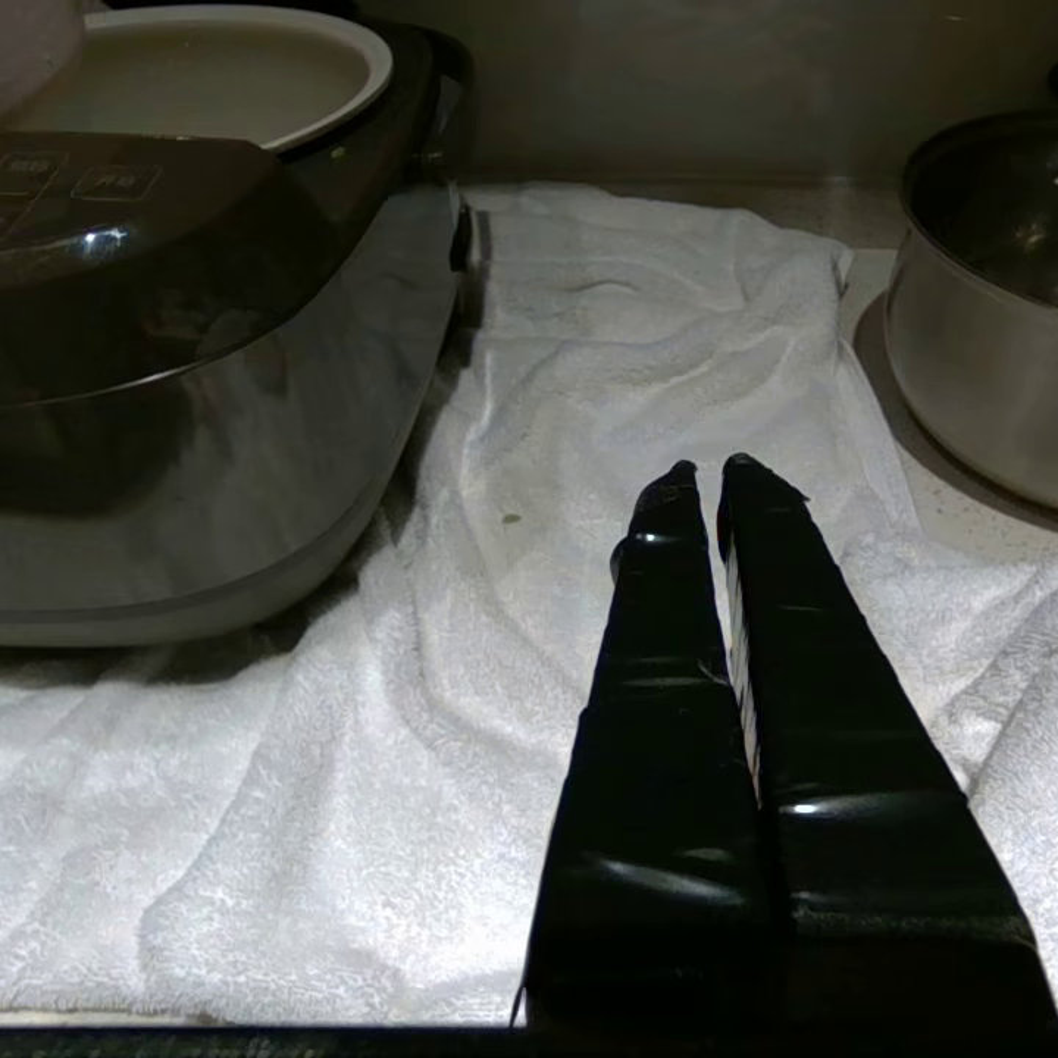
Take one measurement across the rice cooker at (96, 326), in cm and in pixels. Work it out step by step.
Actual span ≈ 17.1 cm
Endpoints: (65, 132), (147, 642)
Span in pixels = √((147 − 65)² + (642 − 132)²) = 517 px
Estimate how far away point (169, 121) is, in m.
0.506
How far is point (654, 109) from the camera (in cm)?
63.1
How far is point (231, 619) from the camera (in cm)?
34.7
